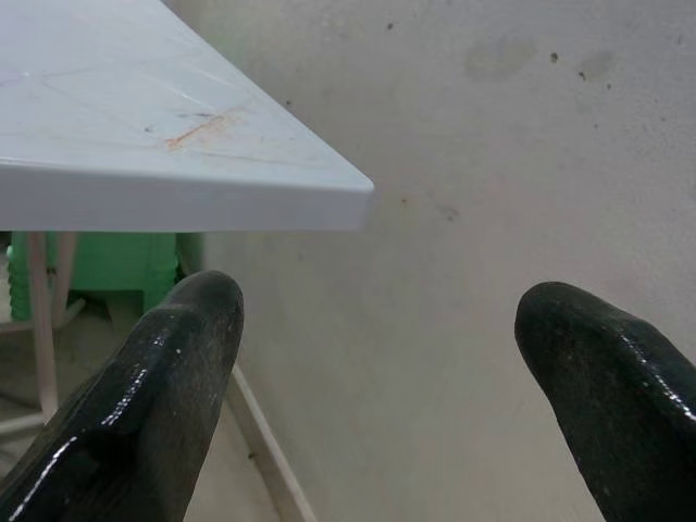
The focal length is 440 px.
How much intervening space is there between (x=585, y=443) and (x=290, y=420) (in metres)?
0.806

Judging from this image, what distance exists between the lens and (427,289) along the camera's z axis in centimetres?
53.4

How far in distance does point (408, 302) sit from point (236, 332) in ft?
1.544

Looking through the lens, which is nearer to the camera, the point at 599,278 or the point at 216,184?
the point at 216,184

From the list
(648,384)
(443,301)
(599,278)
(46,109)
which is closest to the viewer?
(648,384)

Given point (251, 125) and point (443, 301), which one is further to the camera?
point (443, 301)

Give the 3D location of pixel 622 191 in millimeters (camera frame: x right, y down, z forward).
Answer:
(222, -60, 364)

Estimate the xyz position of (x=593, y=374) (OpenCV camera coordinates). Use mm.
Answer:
(40, 19, 75)

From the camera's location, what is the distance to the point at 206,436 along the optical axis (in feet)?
0.268

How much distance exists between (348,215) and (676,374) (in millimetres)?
329

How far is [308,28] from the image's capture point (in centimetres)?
69.9

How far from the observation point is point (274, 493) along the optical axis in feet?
2.791

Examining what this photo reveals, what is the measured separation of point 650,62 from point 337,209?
27.1 cm

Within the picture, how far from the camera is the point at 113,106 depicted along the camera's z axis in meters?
0.323

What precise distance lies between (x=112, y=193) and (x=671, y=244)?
15.61 inches

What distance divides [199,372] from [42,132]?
25.6 cm

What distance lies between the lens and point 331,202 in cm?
36.4

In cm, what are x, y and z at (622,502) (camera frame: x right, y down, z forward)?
(4.2, 3.7, 6.9)

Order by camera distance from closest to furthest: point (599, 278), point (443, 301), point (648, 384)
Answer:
point (648, 384) < point (599, 278) < point (443, 301)

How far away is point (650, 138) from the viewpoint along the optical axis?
346 mm

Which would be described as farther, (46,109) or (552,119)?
(552,119)

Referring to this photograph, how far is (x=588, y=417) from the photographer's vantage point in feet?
0.251

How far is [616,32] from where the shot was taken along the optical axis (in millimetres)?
358
